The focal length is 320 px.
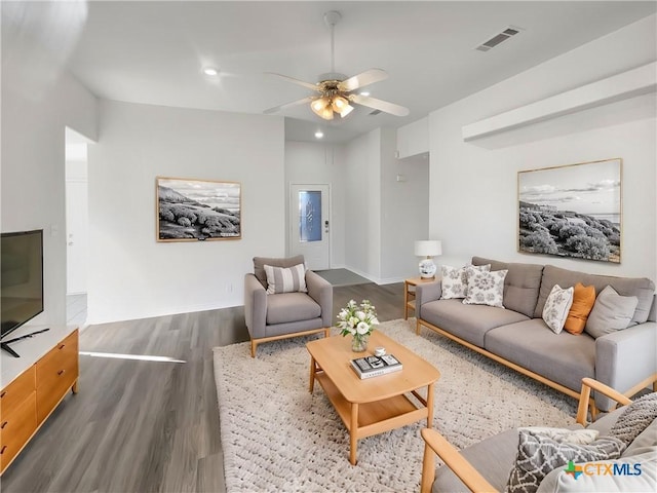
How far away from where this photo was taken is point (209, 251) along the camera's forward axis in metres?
4.65

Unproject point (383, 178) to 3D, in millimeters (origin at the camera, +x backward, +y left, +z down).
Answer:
(-5934, -1034, -1285)

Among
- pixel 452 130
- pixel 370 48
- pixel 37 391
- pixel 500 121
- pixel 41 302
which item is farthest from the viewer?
pixel 452 130

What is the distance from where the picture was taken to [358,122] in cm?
551

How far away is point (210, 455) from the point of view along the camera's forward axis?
6.13 ft

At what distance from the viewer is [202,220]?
4.55 meters

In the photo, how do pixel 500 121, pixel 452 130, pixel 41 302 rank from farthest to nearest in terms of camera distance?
pixel 452 130
pixel 500 121
pixel 41 302

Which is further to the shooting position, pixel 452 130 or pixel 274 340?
pixel 452 130

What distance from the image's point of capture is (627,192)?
2678mm

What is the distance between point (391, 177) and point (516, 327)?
3856 mm

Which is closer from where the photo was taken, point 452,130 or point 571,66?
point 571,66

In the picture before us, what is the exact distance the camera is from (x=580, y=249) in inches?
119

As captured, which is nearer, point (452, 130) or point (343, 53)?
point (343, 53)

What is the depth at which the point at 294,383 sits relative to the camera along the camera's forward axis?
104 inches

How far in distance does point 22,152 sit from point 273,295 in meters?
2.50

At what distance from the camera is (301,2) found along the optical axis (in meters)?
2.24

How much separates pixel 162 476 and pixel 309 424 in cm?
88

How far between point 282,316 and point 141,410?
136cm

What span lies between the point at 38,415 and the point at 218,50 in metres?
3.08

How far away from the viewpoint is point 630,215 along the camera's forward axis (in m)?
2.67

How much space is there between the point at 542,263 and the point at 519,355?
1.39m

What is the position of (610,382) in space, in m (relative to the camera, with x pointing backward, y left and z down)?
(-1.97, -1.76, 0.85)

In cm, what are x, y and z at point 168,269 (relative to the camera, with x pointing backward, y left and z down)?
(-444, 225, 33)
